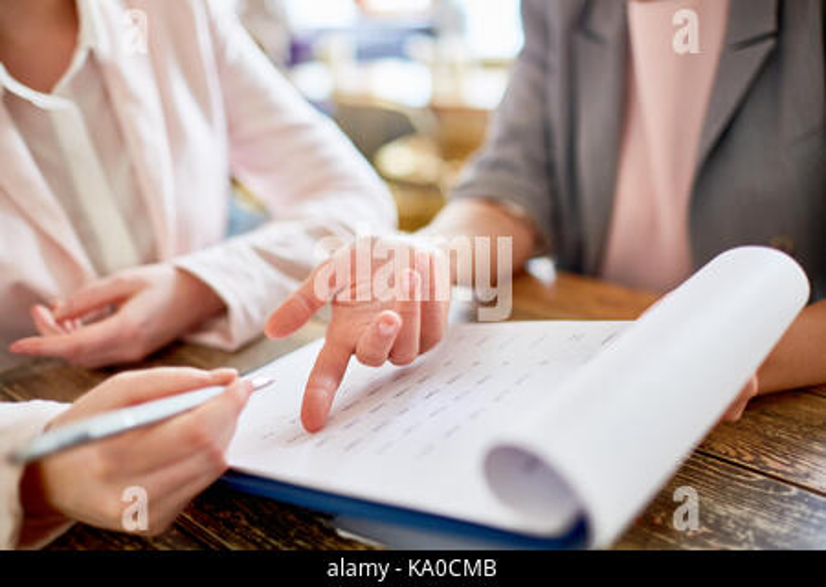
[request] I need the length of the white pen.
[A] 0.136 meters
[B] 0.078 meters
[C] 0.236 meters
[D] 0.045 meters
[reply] A
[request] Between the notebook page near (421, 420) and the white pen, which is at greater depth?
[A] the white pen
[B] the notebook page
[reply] B
